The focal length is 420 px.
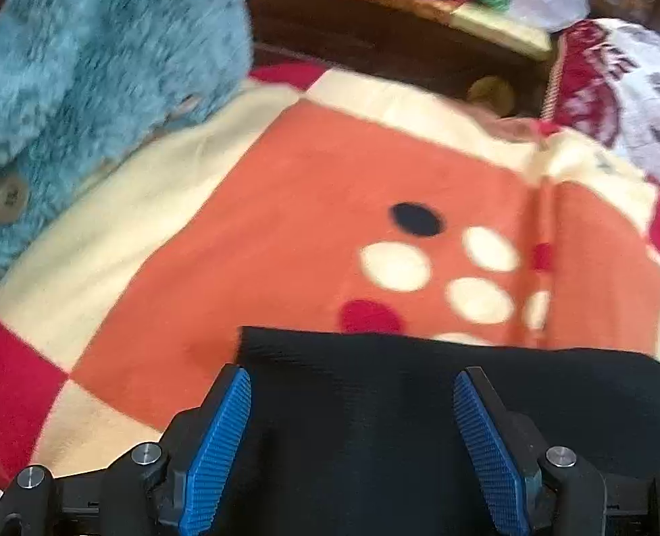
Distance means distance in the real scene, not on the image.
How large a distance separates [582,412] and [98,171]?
10.56 inches

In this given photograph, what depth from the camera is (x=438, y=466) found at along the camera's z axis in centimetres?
13.2

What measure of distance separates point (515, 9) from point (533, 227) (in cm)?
57.2

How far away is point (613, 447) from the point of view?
5.29 inches

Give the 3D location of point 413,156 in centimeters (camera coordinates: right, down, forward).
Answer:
(5.8, -7.9, 28.2)

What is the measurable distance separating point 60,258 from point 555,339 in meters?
0.258

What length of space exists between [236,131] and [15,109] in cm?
15.3

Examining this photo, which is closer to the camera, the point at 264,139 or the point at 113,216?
the point at 113,216

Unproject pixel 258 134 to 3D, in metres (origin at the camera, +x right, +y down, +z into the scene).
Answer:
(-0.049, -0.090, 0.269)

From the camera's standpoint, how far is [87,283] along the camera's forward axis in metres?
0.179

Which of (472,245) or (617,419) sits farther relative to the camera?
(472,245)

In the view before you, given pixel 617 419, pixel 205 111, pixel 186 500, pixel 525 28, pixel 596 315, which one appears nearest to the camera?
pixel 186 500

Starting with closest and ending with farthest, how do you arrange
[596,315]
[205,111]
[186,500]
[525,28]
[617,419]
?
1. [186,500]
2. [617,419]
3. [596,315]
4. [205,111]
5. [525,28]

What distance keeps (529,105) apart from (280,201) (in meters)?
0.577

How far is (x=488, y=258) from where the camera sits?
23.3cm

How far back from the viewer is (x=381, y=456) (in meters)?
0.133

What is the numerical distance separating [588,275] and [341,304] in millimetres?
153

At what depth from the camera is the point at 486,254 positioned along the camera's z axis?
0.768ft

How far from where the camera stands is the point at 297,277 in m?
0.209

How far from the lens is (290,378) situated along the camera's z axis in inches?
5.94

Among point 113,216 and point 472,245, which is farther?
point 472,245

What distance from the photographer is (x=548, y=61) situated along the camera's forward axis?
53.3 centimetres

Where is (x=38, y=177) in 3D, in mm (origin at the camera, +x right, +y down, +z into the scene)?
(-153, -48, 176)
